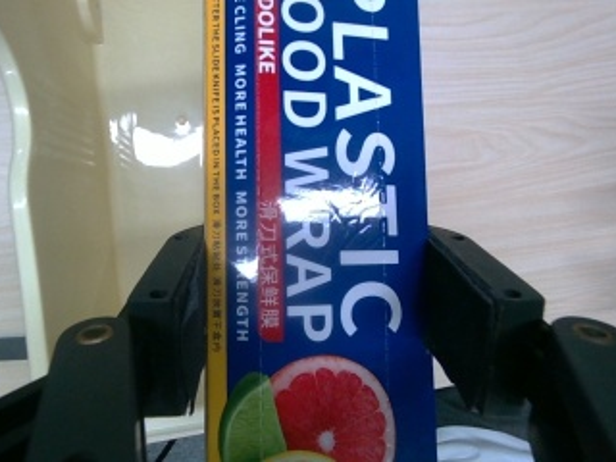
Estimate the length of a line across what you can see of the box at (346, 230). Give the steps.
True size ≈ 5.0 cm
Edges: (207, 231), (427, 230)
Size in pixels = √((427 - 207)² + (231 - 230)²) = 220 px
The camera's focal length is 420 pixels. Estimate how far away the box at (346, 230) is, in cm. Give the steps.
Distance = focal length × true size / size in pixels = 420 × 5.0 / 220 = 9.5 cm
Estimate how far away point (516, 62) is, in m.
0.424
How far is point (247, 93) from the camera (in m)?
0.094
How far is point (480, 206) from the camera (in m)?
0.429
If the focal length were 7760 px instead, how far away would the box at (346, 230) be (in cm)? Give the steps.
Distance = focal length × true size / size in pixels = 7760 × 5.0 / 220 = 176.4 cm
